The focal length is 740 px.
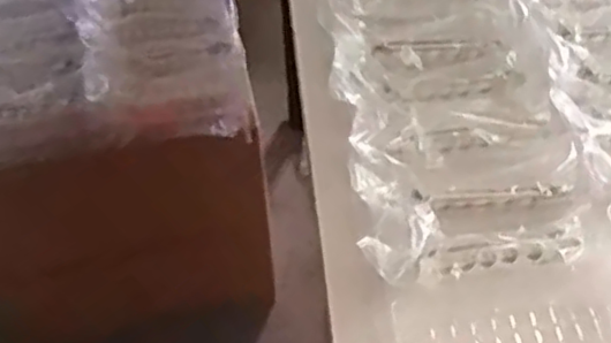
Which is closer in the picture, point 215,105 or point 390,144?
point 390,144

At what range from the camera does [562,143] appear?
0.52 metres

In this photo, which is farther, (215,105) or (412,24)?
(215,105)

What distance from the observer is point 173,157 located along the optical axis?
3.100 feet

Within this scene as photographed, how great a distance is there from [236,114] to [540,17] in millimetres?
394

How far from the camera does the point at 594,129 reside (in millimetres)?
529

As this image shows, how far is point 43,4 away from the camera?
0.91 metres

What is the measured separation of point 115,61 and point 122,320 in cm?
46.7

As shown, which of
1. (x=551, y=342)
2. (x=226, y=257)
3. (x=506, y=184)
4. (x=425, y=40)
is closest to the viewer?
(x=551, y=342)

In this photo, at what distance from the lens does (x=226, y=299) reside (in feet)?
3.90

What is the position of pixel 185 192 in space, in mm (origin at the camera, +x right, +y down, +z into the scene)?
(-158, 29, 1010)

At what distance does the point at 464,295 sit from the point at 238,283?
2.363ft

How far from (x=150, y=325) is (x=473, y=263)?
77.1 centimetres

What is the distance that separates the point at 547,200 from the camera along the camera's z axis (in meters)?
0.52

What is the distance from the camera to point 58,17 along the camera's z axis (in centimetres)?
89.2

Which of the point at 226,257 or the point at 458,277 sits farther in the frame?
the point at 226,257

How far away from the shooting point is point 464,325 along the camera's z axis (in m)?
0.48

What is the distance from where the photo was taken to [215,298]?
1179 mm

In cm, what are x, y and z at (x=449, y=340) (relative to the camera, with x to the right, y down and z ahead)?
(9.5, 11.2, 47.6)

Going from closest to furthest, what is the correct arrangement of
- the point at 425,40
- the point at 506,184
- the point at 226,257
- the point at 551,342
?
the point at 551,342 < the point at 506,184 < the point at 425,40 < the point at 226,257

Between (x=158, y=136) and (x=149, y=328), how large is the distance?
0.40 meters

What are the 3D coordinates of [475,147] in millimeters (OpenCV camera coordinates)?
(132, -18, 562)

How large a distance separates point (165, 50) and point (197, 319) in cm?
47.8
